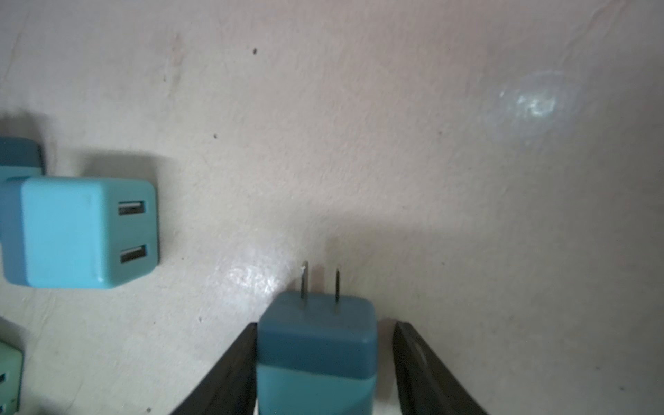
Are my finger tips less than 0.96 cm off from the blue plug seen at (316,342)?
No.

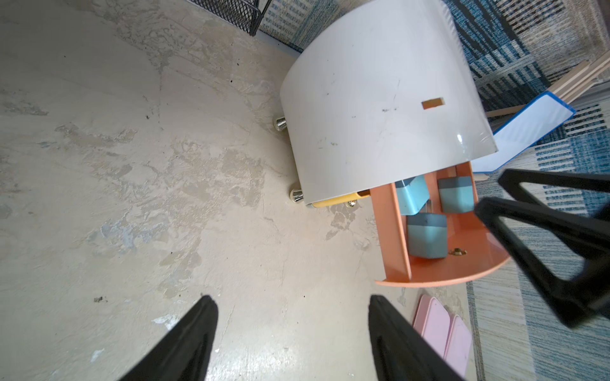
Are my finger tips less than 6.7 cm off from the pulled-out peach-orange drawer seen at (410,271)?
No.

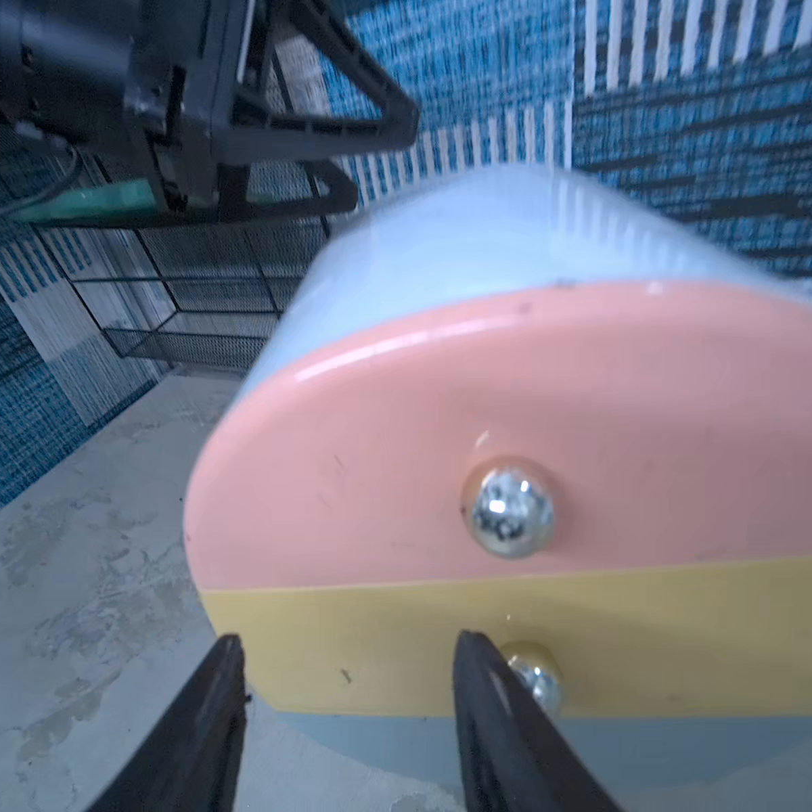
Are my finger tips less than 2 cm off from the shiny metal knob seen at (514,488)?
No.

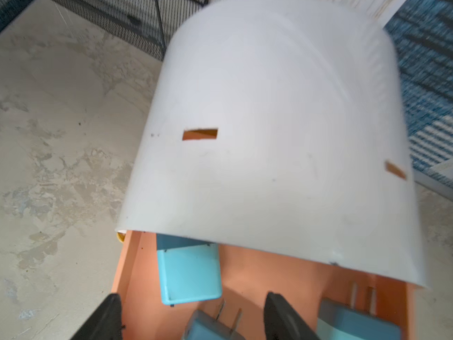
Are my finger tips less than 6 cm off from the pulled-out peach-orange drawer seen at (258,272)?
No.

